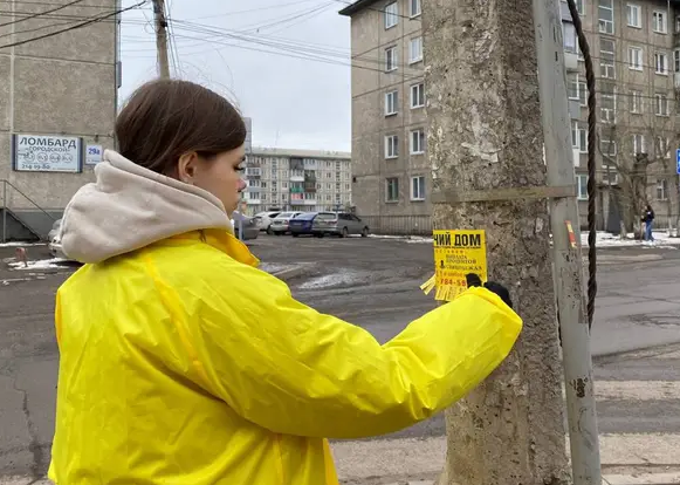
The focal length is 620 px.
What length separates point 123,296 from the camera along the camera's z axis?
1239 millimetres

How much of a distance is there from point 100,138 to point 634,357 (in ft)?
71.8

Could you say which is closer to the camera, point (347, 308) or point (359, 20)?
point (347, 308)

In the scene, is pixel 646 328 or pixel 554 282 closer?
pixel 554 282

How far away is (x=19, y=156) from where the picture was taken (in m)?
22.9

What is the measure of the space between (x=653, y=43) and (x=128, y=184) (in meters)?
45.6

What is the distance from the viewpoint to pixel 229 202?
1450 millimetres

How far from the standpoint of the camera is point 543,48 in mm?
1848

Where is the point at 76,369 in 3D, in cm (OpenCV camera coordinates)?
(-56, 27, 132)

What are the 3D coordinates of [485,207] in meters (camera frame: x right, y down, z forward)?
(0.52, -0.12, 2.19)

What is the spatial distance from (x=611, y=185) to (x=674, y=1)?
15.7 metres

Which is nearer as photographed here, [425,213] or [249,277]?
[249,277]

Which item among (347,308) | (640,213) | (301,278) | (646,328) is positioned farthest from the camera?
(640,213)

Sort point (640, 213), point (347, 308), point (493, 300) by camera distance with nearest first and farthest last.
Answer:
point (493, 300), point (347, 308), point (640, 213)

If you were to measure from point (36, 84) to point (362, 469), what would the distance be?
23.7m

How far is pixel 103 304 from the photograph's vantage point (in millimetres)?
1271

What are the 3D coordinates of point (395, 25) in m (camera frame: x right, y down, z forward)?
(3.37, -13.32, 37.65)

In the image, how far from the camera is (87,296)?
133 cm

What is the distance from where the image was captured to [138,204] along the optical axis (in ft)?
4.18

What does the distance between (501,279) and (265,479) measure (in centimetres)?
123

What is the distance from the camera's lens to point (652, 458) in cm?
410

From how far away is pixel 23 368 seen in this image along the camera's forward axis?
637 centimetres

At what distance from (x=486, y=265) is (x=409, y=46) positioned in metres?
36.5
